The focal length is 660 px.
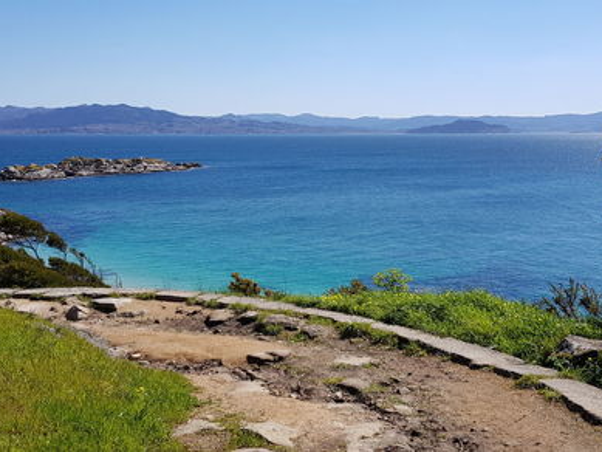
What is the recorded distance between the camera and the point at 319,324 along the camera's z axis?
10.5 meters

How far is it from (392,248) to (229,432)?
35734 mm

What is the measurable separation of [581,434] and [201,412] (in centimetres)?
360

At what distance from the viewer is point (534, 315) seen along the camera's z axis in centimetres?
1038

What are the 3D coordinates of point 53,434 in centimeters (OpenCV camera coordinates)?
(-209, 176, 552)

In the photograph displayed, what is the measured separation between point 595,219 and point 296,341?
49869mm

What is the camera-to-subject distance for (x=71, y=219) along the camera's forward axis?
2063 inches

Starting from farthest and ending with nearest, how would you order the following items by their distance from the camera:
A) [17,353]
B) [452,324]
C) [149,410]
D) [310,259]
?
1. [310,259]
2. [452,324]
3. [17,353]
4. [149,410]

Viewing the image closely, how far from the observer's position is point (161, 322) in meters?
11.5

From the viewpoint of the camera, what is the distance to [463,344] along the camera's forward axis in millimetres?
9200

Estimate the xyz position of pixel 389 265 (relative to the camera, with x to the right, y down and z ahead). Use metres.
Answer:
(4.86, 2.18, 36.39)

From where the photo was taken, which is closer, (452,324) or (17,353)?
(17,353)

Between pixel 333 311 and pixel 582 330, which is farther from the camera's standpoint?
pixel 333 311

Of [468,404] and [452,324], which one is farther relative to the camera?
[452,324]

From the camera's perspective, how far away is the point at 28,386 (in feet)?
22.0

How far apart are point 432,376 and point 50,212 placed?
5294 centimetres

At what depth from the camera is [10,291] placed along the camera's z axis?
13487 millimetres

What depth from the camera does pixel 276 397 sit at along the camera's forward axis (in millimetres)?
7305

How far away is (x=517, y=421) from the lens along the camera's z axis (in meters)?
6.46

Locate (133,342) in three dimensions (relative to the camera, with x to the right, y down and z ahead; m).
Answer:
(-2.52, 1.76, 9.90)

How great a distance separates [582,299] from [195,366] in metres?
8.72

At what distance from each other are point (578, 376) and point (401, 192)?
224 ft

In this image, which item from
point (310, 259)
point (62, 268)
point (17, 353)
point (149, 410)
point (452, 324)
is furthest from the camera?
point (310, 259)
